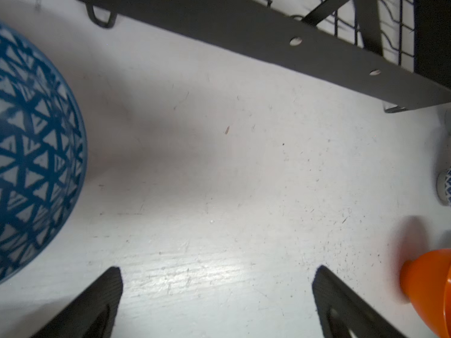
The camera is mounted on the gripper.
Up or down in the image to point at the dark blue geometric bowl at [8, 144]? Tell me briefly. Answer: Needs to go up.
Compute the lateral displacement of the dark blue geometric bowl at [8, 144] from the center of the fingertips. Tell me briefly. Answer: Something like 123 millimeters left.
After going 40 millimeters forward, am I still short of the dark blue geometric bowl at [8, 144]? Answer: Yes.
